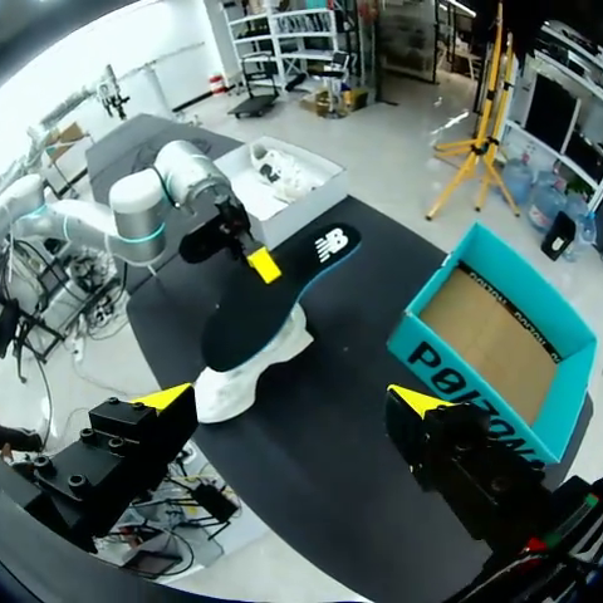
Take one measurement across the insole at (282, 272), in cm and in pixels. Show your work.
Actual size ≈ 23.3 cm
Endpoints: (203, 358), (326, 226)
Size in pixels = √((326 - 203)² + (358 - 226)²) = 180 px
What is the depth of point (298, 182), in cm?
68.6
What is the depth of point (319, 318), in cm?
55.2
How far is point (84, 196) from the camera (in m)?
2.828
